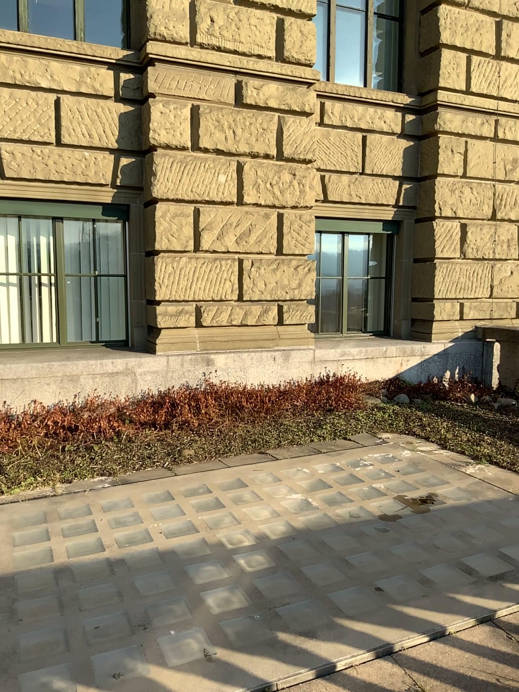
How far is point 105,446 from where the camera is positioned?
15.0 ft

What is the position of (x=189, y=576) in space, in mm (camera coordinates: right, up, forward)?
(-317, -1088, 2627)

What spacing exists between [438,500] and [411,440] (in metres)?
1.30

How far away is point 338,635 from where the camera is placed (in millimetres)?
2184

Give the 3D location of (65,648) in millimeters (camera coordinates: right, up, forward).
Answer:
(-719, -1153, 2129)

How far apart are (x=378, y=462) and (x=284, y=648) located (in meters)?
2.22

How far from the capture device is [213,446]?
184 inches

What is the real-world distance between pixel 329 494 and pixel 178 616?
4.79ft

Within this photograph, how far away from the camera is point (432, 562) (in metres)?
2.73

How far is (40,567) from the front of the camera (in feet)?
9.00

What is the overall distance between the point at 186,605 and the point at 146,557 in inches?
19.5

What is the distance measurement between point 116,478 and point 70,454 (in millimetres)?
596

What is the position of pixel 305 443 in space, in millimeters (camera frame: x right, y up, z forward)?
(388, -865, 4727)

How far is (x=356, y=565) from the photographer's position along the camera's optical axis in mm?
2697

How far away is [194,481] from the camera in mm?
3885

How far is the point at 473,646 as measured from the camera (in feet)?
7.06

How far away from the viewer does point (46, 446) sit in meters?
4.45
